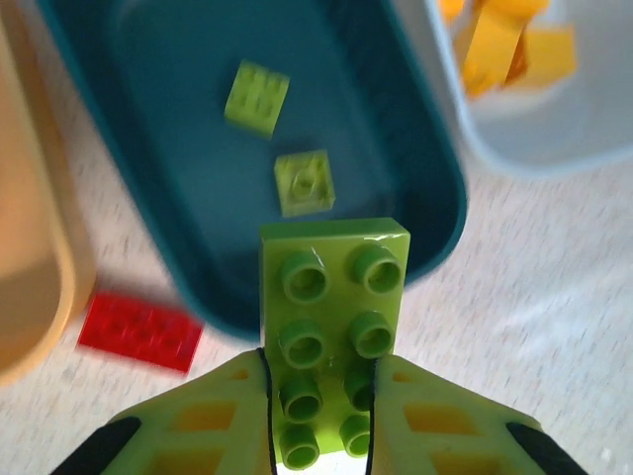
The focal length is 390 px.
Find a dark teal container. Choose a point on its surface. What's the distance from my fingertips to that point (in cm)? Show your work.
Where the fingertips would meet: pixel (321, 378), depth ≈ 9.3 cm
Dark teal container: pixel (445, 198), depth ≈ 21.9 cm
Ahead = object depth − fingertip depth = 21.9 − 9.3 = 12.6 cm
Right of the fingertips ≈ 7.2 cm
Down from the fingertips ≈ -5.6 cm
Total distance = √(ahead² + right² + down²) = √(12.6² + 7.2² + (-5.6)²) = 15.6 cm
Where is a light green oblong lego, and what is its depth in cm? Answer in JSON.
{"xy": [331, 298], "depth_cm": 8.1}
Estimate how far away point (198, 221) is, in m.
0.24
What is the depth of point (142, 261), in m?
0.24
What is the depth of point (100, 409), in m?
0.23
